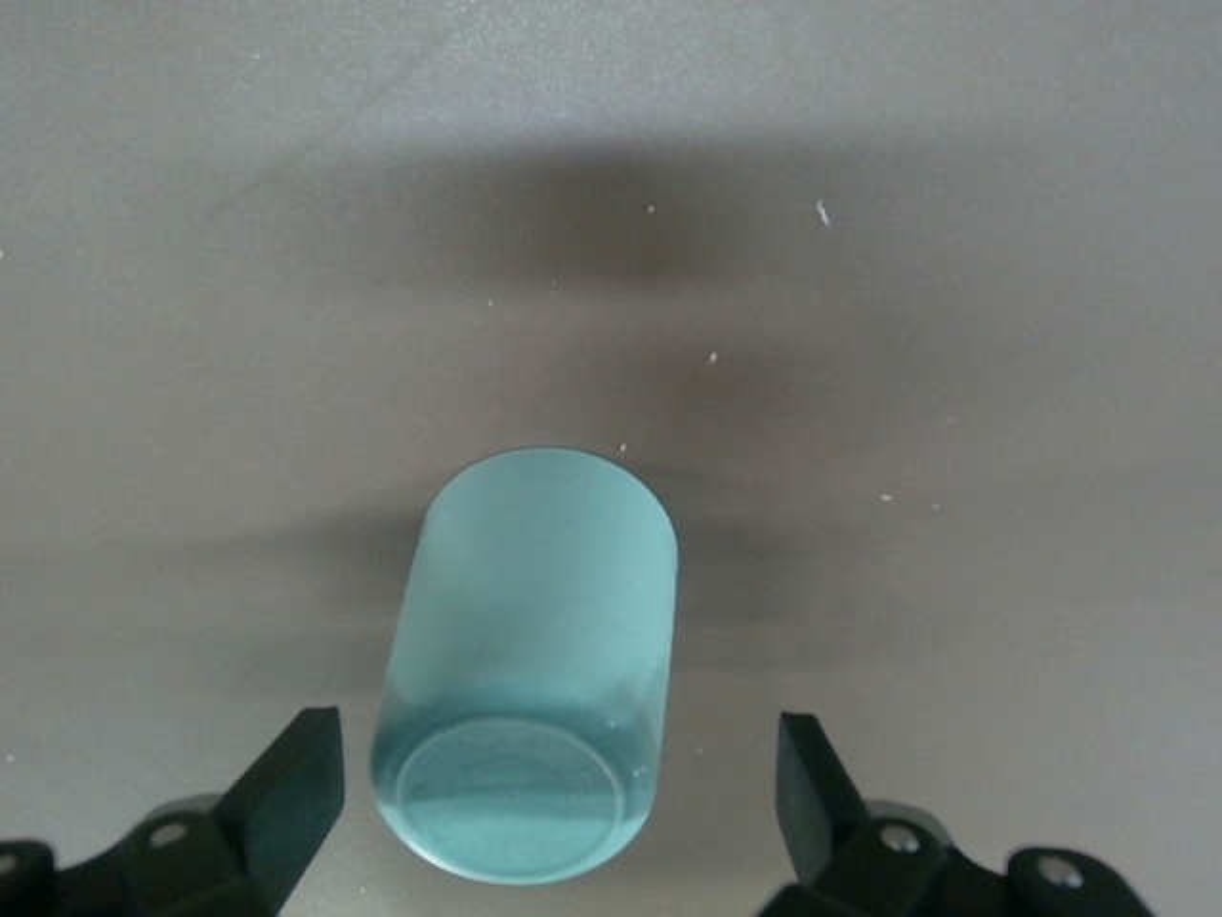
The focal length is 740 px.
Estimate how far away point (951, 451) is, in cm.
20.0
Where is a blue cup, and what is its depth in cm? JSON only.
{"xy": [524, 702], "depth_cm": 13.1}
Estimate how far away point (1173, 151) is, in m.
0.168
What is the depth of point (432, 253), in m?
0.178
